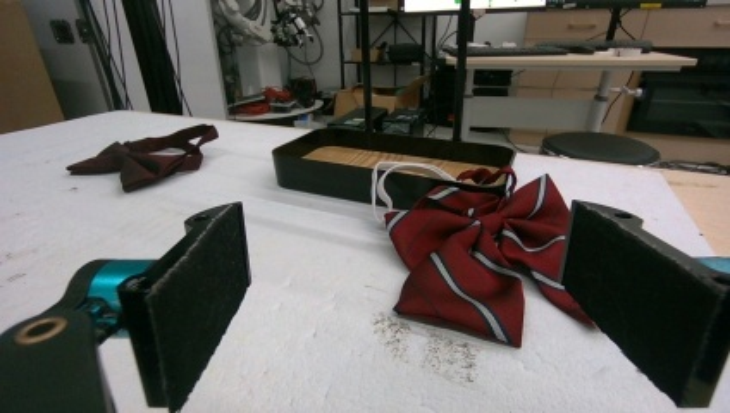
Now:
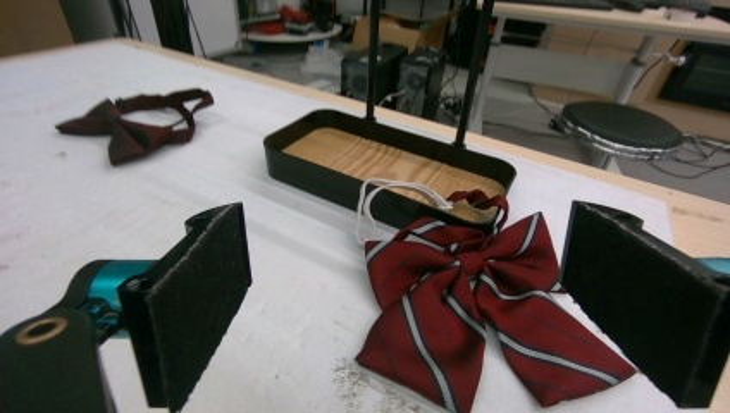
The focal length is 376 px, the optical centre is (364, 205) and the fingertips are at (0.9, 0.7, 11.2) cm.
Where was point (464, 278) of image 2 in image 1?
[487, 234]
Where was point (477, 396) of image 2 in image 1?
[525, 328]
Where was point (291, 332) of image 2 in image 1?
[323, 298]
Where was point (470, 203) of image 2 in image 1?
[477, 182]
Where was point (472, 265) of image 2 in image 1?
[492, 223]
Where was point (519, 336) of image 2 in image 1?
[552, 274]
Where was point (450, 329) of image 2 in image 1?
[484, 275]
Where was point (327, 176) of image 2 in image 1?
[337, 174]
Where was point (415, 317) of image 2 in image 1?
[447, 269]
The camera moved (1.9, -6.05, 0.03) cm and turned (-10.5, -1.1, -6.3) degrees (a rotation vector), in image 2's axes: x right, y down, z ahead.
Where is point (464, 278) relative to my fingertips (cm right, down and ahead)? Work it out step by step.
Match in image 1: (487, 234)
Lens distortion: small
Corrected for the turn = (487, 234) rotated by (10.5, 1.1, 6.3) degrees = (495, 179)
Parallax in y = 179 - 278 = -99 px
Pixels from centre = 179 - 205 = -26 px
Depth = (focal length * move down - pixels from centre * move ahead) / parallax = (376 * (-6.05) - (-26) * 0.03) / (-99) = (-2274.8 - (-0.78)) / (-99) = -2274.02 / (-99) = 23.0 cm
Right of the camera = (x - centre x) * depth / focal length = (464 - 364) * 23.0 / 376 = 6.1 cm
Down from the camera = (y - centre y) * depth / focal length = (278 - 205) * 23.0 / 376 = 4.5 cm
Offset = (right, down, depth) - fingertips = (6.1, 4.5, 23.0) - (0.9, 0.7, 11.2) = (5.2, 3.8, 11.8) cm
Between the fingers? no
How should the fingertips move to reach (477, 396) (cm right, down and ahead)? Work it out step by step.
Match in image 1: (525, 328)
Lens distortion: small
Corrected for the turn = (525, 328) rotated by (10.5, 1.1, 6.3) degrees = (516, 272)
Parallax in y = 272 - 396 = -124 px
Pixels from centre = 272 - 205 = 67 px
Depth = (focal length * move down - pixels from centre * move ahead) / parallax = (376 * (-6.05) - 67 * 0.03) / (-124) = (-2274.8 - 2.01) / (-124) = -2276.81 / (-124) = 18.4 cm
Right of the camera = (x - centre x) * depth / focal length = (477 - 364) * 18.4 / 376 = 5.5 cm
Down from the camera = (y - centre y) * depth / focal length = (396 - 205) * 18.4 / 376 = 9.3 cm
Offset = (right, down, depth) - fingertips = (5.5, 9.3, 18.4) - (0.9, 0.7, 11.2) = (4.6, 8.6, 7.2) cm
Between the fingers? no
